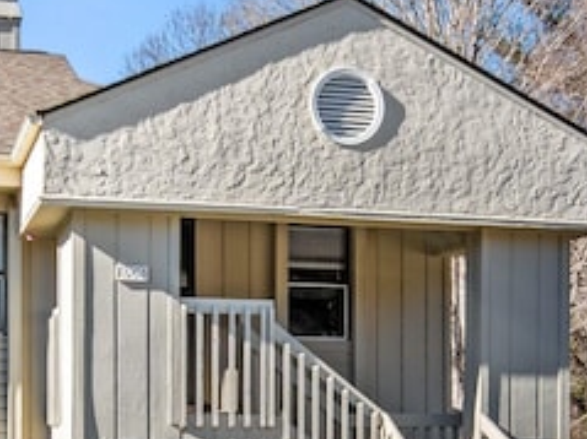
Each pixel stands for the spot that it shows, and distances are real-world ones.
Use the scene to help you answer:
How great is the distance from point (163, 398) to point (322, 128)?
2.73 meters

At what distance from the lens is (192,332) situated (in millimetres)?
9761

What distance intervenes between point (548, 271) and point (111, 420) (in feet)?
14.3

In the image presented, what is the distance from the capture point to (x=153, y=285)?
9.26m

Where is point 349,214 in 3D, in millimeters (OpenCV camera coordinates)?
(481, -44, 9789)

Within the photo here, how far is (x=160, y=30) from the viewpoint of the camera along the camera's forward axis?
2745cm

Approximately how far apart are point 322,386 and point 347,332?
2.44 ft

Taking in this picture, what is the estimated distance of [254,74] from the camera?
376 inches

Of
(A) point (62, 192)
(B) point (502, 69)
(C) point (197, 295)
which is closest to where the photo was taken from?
(A) point (62, 192)

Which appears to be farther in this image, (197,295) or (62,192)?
(197,295)

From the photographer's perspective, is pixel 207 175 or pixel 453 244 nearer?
pixel 207 175

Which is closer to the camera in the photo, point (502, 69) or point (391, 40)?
point (391, 40)

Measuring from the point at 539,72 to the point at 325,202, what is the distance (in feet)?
33.5

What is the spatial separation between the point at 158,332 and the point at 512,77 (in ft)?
37.6

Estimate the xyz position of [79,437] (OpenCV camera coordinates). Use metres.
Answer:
(-1.77, 1.81, 8.93)

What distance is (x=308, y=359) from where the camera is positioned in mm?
9737

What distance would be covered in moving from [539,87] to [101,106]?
1144cm

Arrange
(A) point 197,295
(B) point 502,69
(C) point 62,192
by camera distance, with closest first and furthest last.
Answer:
(C) point 62,192 → (A) point 197,295 → (B) point 502,69

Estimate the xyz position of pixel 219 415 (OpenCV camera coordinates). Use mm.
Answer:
(-637, 1682, 9375)

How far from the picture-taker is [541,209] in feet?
34.1

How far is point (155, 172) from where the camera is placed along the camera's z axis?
9.18 meters

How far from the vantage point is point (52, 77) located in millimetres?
12586

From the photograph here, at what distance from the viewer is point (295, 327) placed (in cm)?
1163
